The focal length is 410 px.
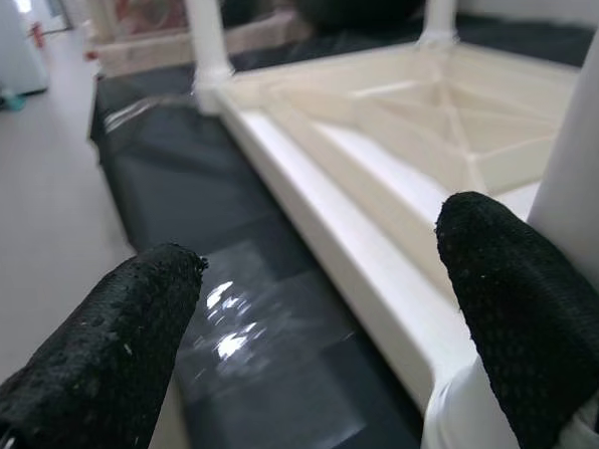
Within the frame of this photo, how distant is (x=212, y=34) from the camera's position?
46.5cm

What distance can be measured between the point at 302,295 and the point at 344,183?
0.091 meters

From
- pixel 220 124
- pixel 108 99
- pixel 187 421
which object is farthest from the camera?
pixel 108 99

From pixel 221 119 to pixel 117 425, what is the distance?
0.447 meters

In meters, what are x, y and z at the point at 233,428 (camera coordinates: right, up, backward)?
(-0.029, -0.089, -0.178)

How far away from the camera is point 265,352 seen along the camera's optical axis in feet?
0.687

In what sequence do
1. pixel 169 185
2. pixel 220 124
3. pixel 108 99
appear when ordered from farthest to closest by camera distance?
pixel 108 99 → pixel 220 124 → pixel 169 185

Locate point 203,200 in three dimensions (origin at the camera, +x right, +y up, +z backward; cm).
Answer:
(-8.1, 2.0, -33.8)

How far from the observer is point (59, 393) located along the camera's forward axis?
0.175 ft

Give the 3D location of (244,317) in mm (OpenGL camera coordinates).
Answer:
(-32, -53, -230)

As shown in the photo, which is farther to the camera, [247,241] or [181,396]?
[247,241]

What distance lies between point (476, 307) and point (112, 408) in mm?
66

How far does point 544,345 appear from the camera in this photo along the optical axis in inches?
2.43

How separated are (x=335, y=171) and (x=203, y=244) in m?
0.109

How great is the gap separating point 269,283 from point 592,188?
0.652 ft

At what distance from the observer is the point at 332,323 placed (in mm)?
220

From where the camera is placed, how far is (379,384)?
0.618 feet

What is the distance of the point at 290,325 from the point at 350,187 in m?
0.108

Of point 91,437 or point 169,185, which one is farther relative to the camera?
point 169,185

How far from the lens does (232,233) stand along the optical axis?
0.976ft

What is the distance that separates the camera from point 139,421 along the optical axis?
0.224 feet

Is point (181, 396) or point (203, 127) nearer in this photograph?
point (181, 396)

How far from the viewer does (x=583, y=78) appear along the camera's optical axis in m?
0.069
